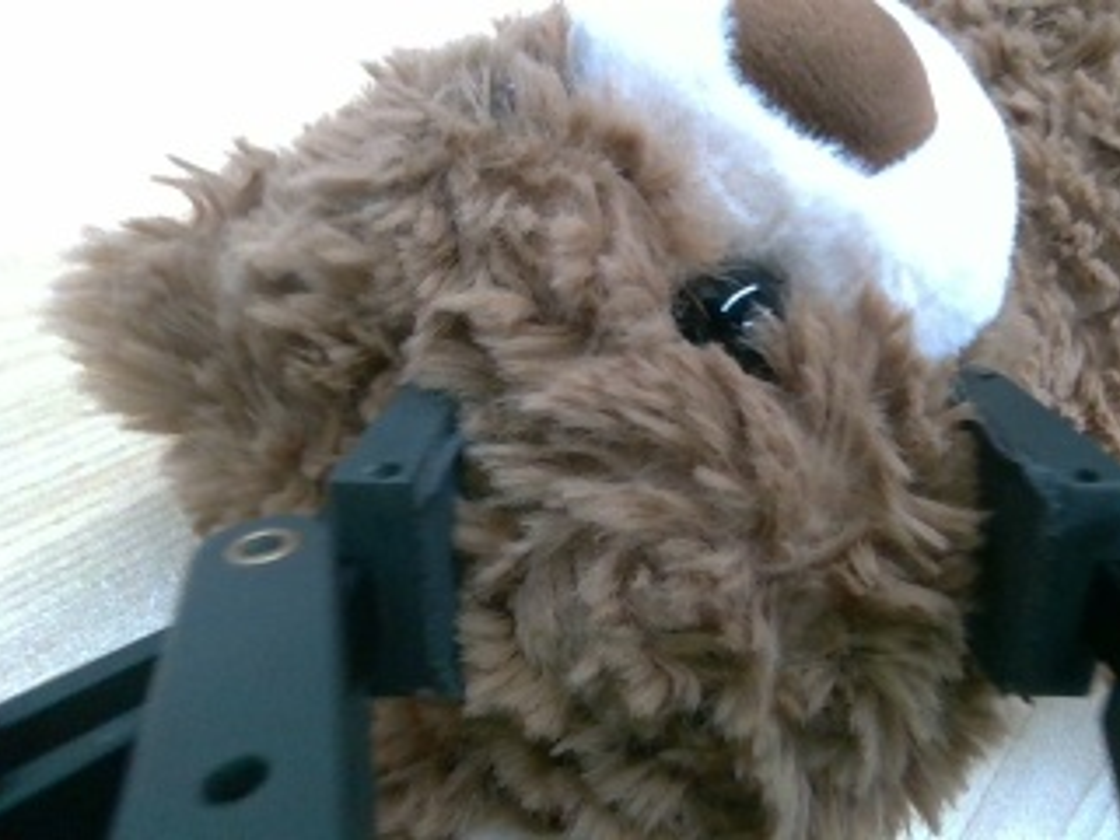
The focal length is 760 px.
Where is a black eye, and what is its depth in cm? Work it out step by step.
Location: (729, 299)
Opposite edges: (678, 307), (761, 321)
Span in the image = sqrt((761 - 678)^2 + (321 - 307)^2) = 84 px
Physical span: about 1.0 cm
Depth = focal length * physical span / span in the image = 760 * 1.0 / 84 = 9.0 cm
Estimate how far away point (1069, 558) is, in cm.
7.6
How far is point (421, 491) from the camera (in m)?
0.077
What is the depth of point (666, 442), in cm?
8.4
